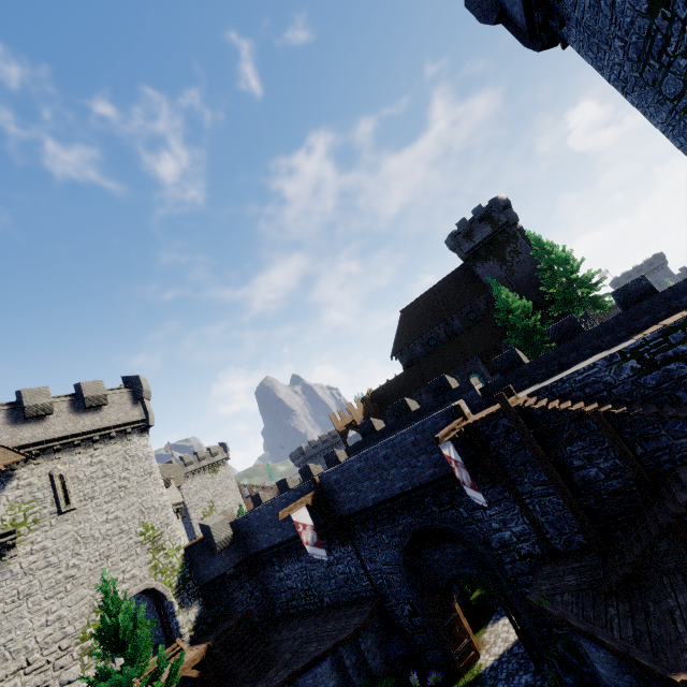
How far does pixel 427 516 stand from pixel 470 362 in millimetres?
25678

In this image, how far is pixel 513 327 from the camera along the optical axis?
35562mm

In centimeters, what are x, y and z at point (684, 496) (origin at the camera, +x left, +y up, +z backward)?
(-919, -412, -926)

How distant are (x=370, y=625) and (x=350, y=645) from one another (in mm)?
1492

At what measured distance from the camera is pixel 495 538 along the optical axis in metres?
15.2

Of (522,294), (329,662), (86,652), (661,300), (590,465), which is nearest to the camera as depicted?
(590,465)

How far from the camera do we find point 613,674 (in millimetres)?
9219

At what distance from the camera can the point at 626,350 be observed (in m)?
12.3

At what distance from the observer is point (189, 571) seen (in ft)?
73.8

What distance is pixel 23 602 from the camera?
55.6 ft

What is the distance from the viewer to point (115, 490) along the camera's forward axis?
72.3ft

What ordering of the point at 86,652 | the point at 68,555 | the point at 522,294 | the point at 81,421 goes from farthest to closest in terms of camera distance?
the point at 522,294 > the point at 81,421 > the point at 68,555 > the point at 86,652

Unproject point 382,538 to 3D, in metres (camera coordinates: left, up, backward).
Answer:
(-2.12, -10.52, -18.55)

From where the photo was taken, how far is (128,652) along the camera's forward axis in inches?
490

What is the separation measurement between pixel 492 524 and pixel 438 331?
31192 millimetres

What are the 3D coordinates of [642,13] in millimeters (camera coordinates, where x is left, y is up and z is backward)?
(-6320, 6978, -7262)

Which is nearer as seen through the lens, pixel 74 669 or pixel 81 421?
pixel 74 669

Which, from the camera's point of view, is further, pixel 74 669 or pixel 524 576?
pixel 74 669

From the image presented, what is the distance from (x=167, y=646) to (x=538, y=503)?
73.5 feet

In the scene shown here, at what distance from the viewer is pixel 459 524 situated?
16109 millimetres

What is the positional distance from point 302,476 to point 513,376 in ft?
57.0

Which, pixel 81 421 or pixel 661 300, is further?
pixel 81 421

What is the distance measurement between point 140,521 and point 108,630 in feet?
33.4
